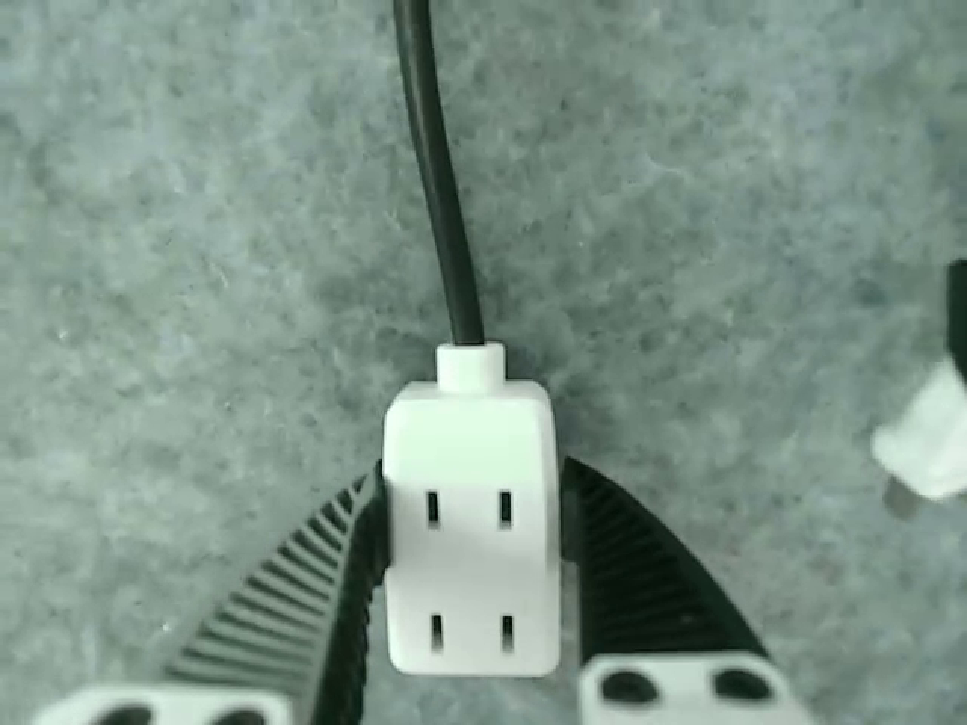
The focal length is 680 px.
Q: Depth to the white plastic outlet block, please. I need it in centimeters. Tell me briefly.
A: I'd say 10.8 cm.
Q: For a two-finger grasp, how wide is the white plastic outlet block? I need it in centimeters. Tell me briefly.
A: 2.7 cm, roughly.
